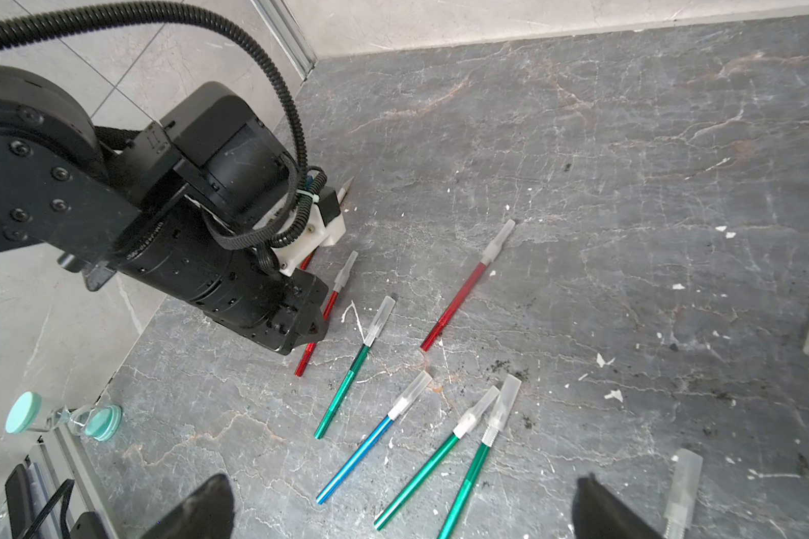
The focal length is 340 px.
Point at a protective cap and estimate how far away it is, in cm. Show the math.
Position in the image: (423, 379)
Endpoints: (389, 417), (428, 373)
Apparent span = sqrt((428 - 389)**2 + (417 - 373)**2) = 59 px
Physical span ~ 4.9 cm
Distance from the camera = focal length * physical span / apparent span = 340 * 4.9 / 59 = 28.2 cm
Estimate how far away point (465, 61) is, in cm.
45.7
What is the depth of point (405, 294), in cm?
35.3
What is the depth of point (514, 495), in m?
0.24
